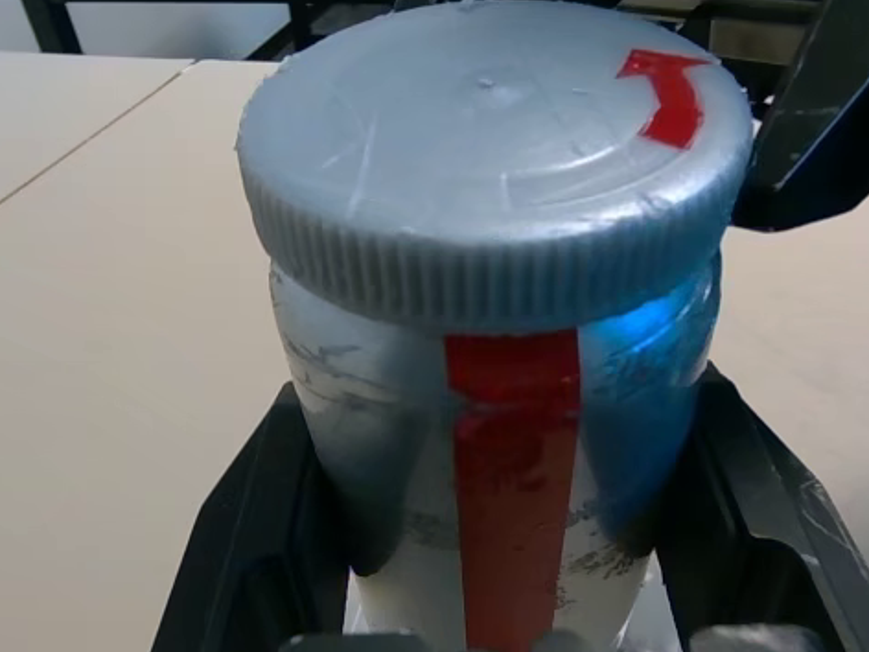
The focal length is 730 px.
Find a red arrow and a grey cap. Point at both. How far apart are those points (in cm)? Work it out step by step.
Red arrow: pixel (674, 124), depth ≈ 6.7 cm
Grey cap: pixel (479, 164), depth ≈ 6.4 cm
Difference across the image ≈ 1.9 cm
Depth difference = 6.7 − 6.4 = 0.3 cm
Total distance = √(difference across the image² + depth difference²) = √(1.9² + 0.3²) = 1.9 cm
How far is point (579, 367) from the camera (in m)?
0.066
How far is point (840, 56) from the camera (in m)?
0.089
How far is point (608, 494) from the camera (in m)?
0.080
